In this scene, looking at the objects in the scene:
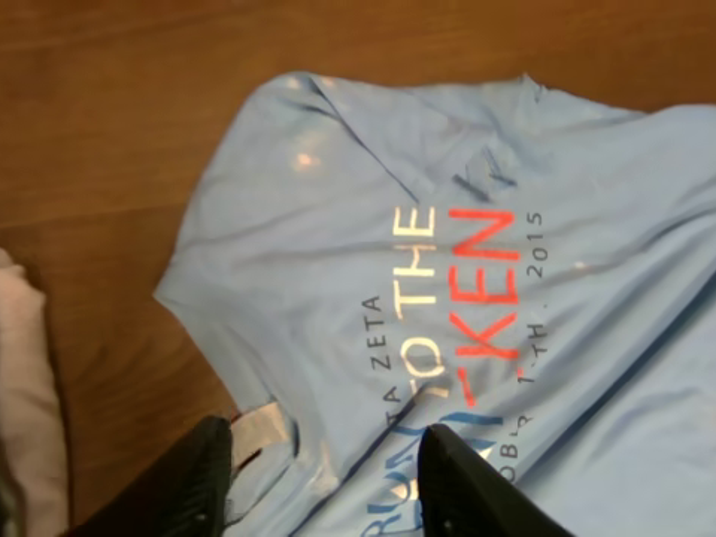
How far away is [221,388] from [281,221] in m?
0.129

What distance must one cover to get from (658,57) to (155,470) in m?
0.539

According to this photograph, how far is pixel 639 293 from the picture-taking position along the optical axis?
1.432 feet

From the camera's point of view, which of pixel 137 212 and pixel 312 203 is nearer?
pixel 137 212

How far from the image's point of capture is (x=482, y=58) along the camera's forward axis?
0.409 metres

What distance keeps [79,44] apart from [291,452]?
1.081ft

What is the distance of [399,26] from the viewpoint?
0.391 m

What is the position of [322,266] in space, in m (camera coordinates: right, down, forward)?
(-0.027, -0.002, 0.365)

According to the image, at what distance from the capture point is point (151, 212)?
336mm

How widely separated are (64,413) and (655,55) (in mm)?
570

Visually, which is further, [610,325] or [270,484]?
[610,325]

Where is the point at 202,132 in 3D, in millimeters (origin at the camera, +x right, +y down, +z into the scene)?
(-114, -100, 348)

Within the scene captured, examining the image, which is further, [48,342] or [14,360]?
[48,342]

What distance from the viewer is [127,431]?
324 millimetres

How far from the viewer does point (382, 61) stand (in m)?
0.386

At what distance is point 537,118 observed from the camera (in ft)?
1.377

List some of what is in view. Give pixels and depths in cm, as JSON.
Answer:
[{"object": "shirt", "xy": [595, 299], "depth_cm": 42.5}]

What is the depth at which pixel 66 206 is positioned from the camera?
1.053 ft
